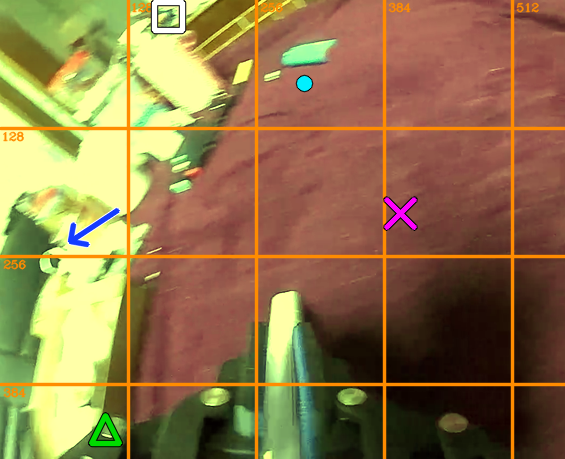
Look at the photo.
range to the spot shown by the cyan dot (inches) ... 15
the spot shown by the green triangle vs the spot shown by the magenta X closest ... spot shown by the green triangle
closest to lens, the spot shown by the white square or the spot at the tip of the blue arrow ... spot at the tip of the blue arrow
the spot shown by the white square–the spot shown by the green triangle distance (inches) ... 52
